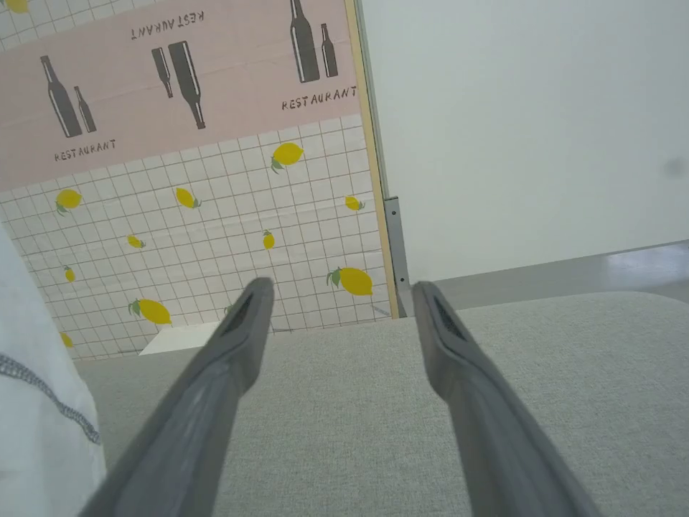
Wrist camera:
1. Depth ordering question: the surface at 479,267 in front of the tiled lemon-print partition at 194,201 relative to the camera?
Nope
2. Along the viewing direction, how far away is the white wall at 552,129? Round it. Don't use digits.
Ninety-six centimetres
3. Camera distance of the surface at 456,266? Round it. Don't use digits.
One hundred eleven centimetres
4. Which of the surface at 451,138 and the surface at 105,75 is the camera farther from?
The surface at 451,138
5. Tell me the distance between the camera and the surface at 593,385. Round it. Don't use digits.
Twenty-nine centimetres
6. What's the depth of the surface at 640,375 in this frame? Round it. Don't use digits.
Thirty centimetres
